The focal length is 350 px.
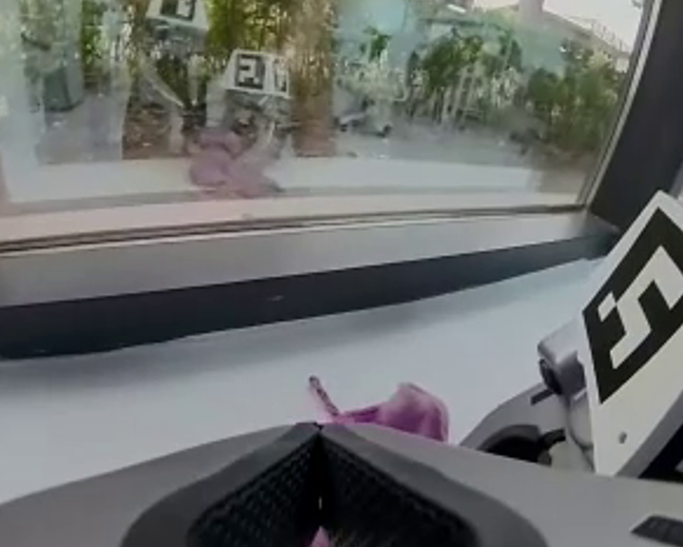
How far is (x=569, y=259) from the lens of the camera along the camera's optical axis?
1.594 ft

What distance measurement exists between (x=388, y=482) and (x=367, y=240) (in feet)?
0.90

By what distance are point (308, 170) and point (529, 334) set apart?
0.928ft

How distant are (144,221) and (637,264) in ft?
1.09

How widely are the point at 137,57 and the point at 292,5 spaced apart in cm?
13.3

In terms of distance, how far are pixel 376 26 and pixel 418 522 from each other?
357mm

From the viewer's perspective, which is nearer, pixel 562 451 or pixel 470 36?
pixel 562 451

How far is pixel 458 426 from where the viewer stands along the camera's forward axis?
0.827 feet

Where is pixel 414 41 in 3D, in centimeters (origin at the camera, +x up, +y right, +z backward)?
(22.8, 7.5, -30.8)

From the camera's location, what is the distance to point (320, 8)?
257mm

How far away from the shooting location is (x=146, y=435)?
19.5 centimetres

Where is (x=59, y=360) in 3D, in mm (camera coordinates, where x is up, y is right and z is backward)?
(-68, -207, -215)

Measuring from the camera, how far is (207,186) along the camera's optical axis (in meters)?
0.30

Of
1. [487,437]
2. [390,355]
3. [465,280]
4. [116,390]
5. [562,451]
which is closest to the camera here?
[562,451]

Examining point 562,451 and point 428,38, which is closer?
point 562,451

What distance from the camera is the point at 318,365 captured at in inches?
10.73

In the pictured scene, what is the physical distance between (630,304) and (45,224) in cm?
37.7

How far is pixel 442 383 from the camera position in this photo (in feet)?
0.92

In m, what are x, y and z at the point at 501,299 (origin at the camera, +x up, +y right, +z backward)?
(-0.030, 0.183, -0.392)

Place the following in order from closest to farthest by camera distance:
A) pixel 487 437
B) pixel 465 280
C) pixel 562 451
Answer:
pixel 562 451, pixel 487 437, pixel 465 280

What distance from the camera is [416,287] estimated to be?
351 mm

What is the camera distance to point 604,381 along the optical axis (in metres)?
0.10

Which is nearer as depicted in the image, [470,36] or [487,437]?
[487,437]
